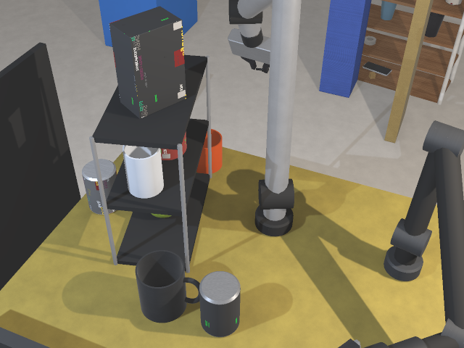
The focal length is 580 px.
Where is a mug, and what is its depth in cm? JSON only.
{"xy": [143, 170], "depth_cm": 107.6}
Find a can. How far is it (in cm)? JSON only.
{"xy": [220, 303], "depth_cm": 102.1}
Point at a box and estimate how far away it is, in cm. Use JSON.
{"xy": [149, 60], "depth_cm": 98.5}
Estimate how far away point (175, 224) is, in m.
1.294
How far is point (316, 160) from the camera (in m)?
2.531
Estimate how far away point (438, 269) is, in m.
1.218
